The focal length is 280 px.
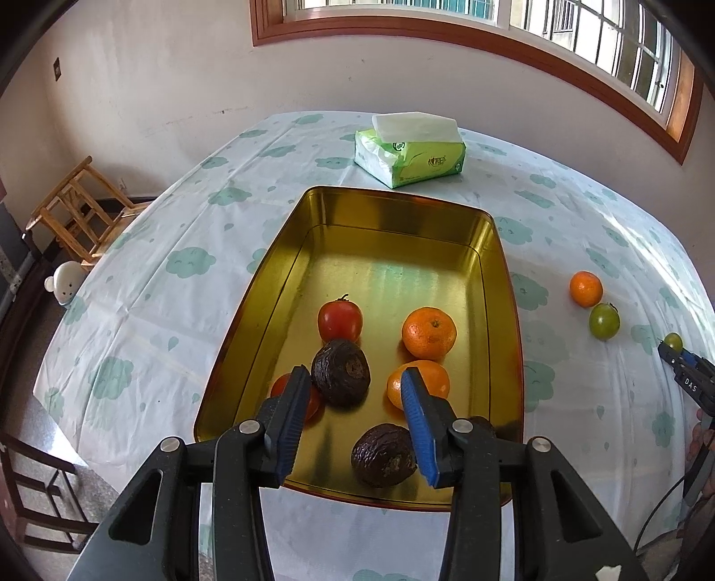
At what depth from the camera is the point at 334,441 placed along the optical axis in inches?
6.39

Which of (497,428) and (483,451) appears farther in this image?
(497,428)

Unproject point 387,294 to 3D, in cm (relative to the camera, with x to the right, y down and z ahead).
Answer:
(2.6, -0.8, 23.0)

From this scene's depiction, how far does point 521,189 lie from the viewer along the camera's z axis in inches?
13.85

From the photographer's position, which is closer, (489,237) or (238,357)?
(238,357)

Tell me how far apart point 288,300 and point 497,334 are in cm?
16.9

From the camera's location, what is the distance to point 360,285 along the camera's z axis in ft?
0.772

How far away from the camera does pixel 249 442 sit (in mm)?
68

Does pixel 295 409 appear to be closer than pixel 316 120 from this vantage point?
Yes

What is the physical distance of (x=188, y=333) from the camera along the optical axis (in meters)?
0.207

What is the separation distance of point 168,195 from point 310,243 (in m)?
0.291

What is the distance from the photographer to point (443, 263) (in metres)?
0.251

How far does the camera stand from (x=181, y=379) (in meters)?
0.182

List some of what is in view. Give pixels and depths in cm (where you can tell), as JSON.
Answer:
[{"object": "red tomato", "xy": [340, 319], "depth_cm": 18.4}, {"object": "dark chair", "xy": [49, 519]}, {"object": "green tissue pack", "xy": [409, 153], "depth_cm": 29.7}, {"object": "gold tin tray", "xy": [496, 250], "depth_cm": 20.2}, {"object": "wooden chair", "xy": [76, 209]}]

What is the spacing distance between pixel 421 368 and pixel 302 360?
0.281 feet

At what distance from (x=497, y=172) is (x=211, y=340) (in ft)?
1.536

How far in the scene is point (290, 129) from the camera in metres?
0.476

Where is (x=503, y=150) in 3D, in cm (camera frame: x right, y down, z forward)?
(30.7, -31.8, 44.5)
